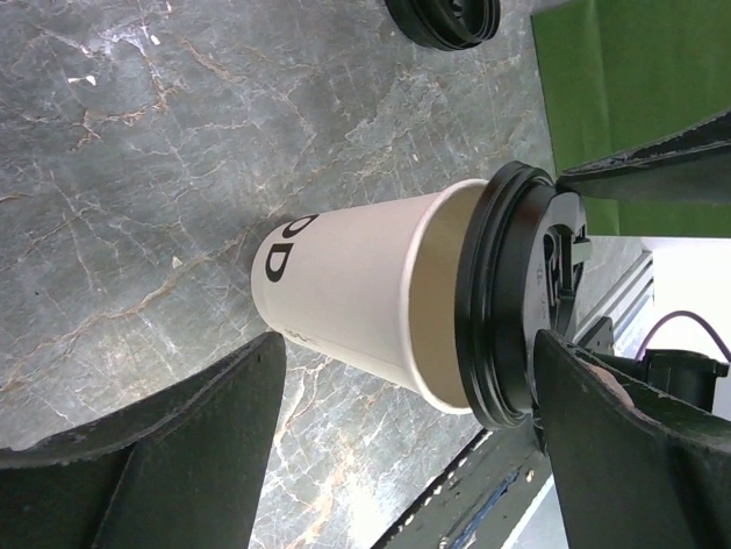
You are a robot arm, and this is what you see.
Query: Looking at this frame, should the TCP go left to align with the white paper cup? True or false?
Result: true
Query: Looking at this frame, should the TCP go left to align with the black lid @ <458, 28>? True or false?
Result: false
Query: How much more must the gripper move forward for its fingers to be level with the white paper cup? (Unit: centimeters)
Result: 3.4 cm
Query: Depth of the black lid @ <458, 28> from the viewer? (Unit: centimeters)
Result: 30.1 cm
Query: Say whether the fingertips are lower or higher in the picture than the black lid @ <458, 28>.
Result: lower
